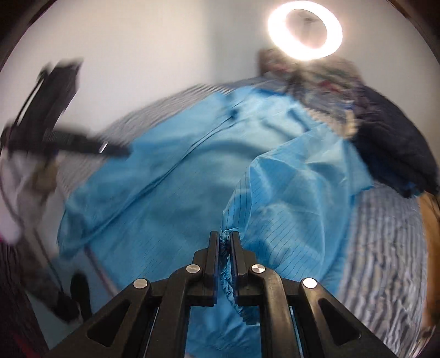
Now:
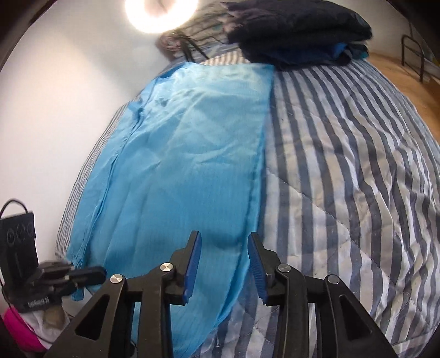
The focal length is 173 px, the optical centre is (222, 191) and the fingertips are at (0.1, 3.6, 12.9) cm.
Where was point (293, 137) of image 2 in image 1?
[364, 241]
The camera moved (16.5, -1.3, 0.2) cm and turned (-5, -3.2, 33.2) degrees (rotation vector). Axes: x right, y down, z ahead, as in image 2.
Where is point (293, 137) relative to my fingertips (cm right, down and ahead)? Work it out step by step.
Match in image 1: (364, 241)
Lens distortion: too large to triangulate
Depth by eye ≈ 19.3 cm
Right of the camera ≈ 8.7 cm
Down from the camera ≈ -6.7 cm
From the fingertips = (right, down, depth) - fingertips = (8.7, -6.7, 19.3) - (0.1, 3.6, 12.9) = (8.6, -10.3, 6.4) cm
Between the fingers? no
